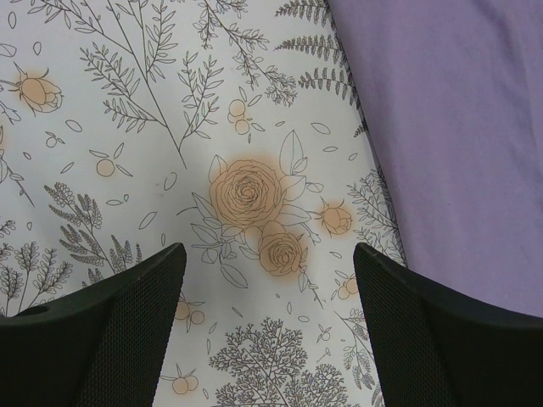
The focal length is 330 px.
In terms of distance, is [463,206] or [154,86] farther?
[463,206]

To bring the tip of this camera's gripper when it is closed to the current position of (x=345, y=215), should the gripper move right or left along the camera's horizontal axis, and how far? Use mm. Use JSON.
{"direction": "right", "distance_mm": 46}

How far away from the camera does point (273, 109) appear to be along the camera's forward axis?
0.19 metres

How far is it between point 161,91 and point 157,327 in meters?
0.12

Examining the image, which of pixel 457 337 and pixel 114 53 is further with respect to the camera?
pixel 114 53

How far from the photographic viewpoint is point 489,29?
19.8 centimetres

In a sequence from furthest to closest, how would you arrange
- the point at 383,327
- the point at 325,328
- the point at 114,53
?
the point at 325,328 > the point at 114,53 > the point at 383,327

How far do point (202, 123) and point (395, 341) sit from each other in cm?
14.0

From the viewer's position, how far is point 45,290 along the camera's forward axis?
6.93 inches

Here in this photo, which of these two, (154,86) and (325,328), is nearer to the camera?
(154,86)

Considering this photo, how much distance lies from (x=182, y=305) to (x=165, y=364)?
3.7 cm

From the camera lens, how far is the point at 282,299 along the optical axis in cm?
20.3

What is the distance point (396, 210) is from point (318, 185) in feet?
0.17

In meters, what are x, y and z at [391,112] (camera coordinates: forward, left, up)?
(0.191, -0.069, 0.055)

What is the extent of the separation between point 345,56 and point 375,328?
0.15m

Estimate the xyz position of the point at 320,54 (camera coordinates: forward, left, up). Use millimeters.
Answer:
(188, -27, 87)

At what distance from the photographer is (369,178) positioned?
0.668 ft

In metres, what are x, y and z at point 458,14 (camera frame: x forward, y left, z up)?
(0.194, -0.110, 0.113)

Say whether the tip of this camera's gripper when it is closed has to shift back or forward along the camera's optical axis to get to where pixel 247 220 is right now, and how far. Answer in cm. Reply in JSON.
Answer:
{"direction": "forward", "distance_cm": 4.3}

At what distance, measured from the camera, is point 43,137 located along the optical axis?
16.7 cm

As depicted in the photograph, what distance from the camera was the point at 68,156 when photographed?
170 mm

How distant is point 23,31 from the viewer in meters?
0.16

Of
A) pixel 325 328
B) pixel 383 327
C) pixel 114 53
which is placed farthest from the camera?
pixel 325 328

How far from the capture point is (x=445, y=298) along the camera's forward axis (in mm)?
84

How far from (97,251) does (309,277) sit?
0.12 meters

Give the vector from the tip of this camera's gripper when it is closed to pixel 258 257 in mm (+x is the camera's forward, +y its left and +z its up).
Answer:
(47, 7, -10)

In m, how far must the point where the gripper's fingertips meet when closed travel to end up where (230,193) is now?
0.05
